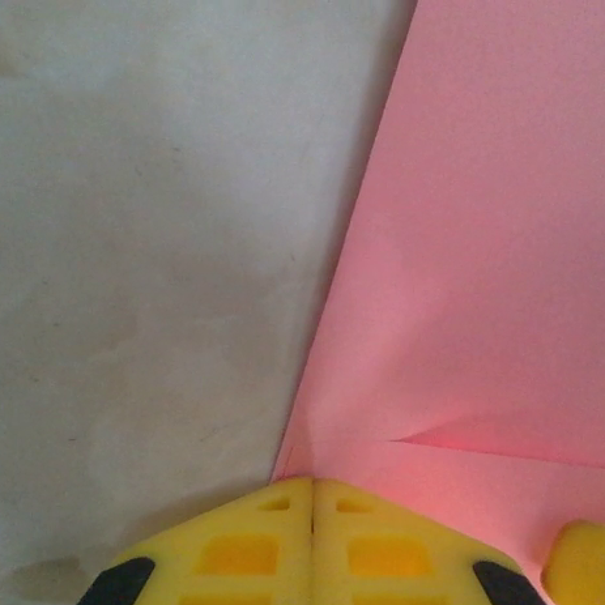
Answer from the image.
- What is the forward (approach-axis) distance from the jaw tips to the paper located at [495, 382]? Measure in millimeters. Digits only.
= 27
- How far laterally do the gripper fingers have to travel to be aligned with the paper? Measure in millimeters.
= right 40
